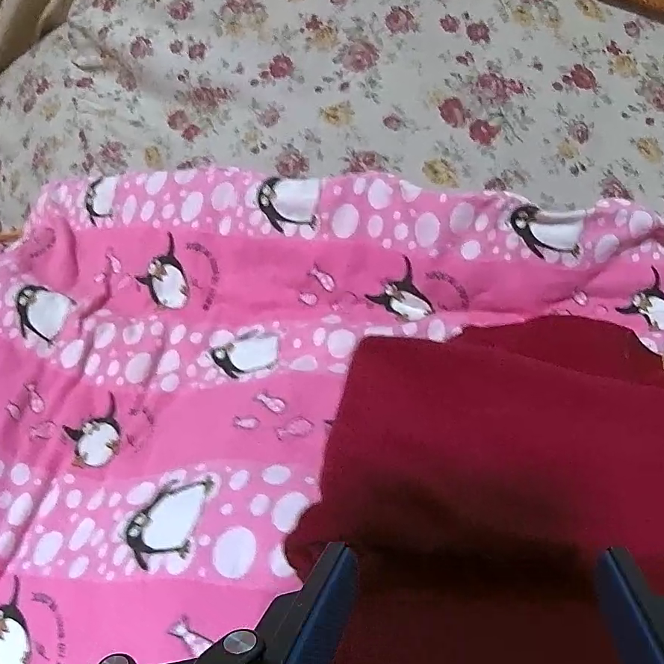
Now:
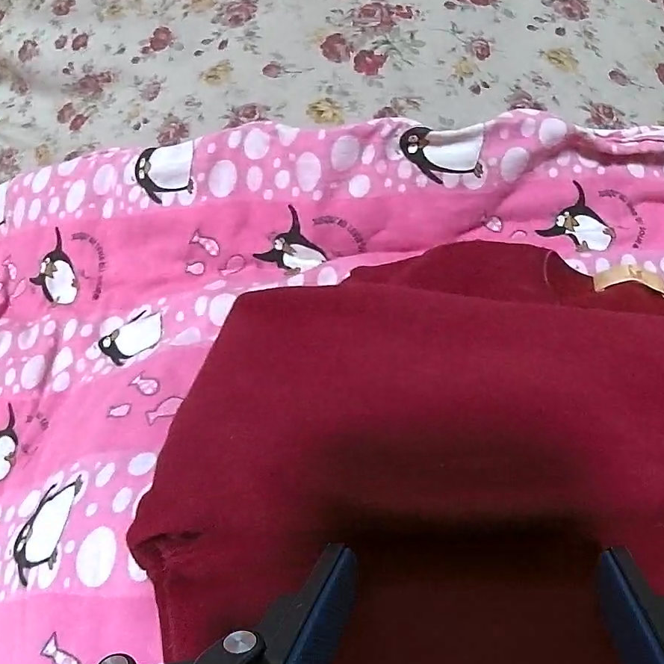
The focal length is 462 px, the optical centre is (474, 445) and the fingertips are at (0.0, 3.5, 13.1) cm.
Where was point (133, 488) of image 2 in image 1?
[270, 495]
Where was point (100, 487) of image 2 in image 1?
[235, 490]
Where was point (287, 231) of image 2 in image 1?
[400, 280]
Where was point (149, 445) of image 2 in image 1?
[283, 459]
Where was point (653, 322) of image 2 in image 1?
out of view
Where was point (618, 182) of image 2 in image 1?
out of view
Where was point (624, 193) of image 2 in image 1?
out of view
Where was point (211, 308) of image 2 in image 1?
[329, 340]
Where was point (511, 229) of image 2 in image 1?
[594, 304]
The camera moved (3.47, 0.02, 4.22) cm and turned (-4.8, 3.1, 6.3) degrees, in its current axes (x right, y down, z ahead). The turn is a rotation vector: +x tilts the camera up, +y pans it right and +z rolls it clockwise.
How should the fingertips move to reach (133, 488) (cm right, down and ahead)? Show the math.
Match in image 1: (270, 495)
Lens distortion: too large to triangulate
Depth: about 14.3 cm
Right of the camera: about -13.3 cm
Down from the camera: about 1.7 cm
From the fingertips = (right, down, depth) - fingertips = (-13.3, 1.7, 14.3) - (0.0, 3.5, 13.1) = (-13.3, -1.8, 1.2) cm
If I closed now, would that point be between the fingertips? no
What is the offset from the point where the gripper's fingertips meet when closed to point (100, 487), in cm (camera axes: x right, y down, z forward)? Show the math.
Match in image 1: (235, 490)
Lens distortion: too large to triangulate
Depth: about 14.0 cm
Right of the camera: about -15.1 cm
Down from the camera: about 1.7 cm
From the fingertips = (right, down, depth) - fingertips = (-15.1, 1.7, 14.0) - (0.0, 3.5, 13.1) = (-15.1, -1.8, 0.9) cm
If I closed now, would that point be between the fingertips? no
